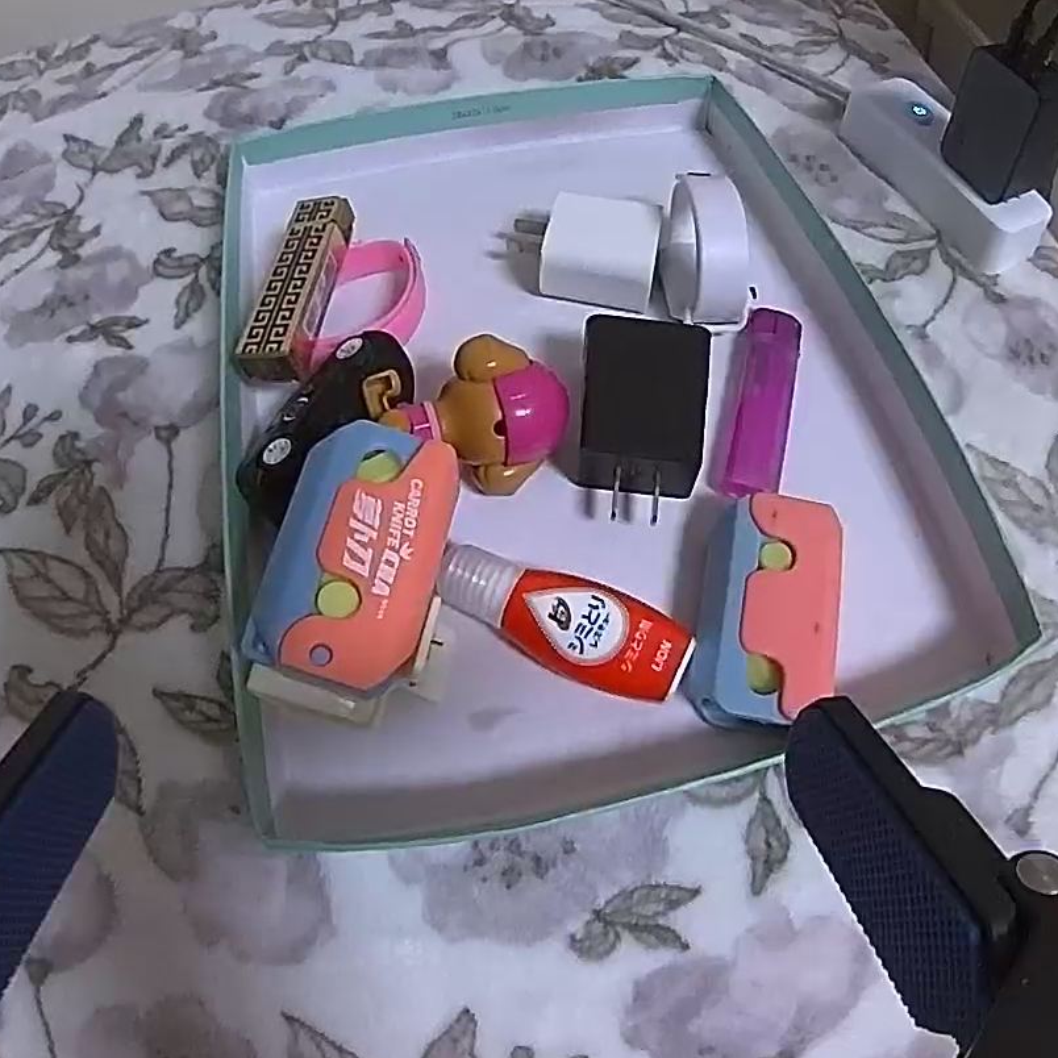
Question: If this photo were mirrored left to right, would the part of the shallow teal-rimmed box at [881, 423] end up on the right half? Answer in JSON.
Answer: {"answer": "no"}

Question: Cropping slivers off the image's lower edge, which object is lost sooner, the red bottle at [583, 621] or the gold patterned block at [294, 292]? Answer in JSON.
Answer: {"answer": "the red bottle"}

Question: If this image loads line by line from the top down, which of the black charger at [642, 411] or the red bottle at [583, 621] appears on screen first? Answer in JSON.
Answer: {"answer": "the black charger"}

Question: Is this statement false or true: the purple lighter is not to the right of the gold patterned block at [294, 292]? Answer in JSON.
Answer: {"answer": "false"}

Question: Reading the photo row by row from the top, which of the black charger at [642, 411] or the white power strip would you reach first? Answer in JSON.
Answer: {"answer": "the white power strip"}

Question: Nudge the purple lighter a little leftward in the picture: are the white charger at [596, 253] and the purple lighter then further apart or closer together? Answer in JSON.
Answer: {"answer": "closer together"}

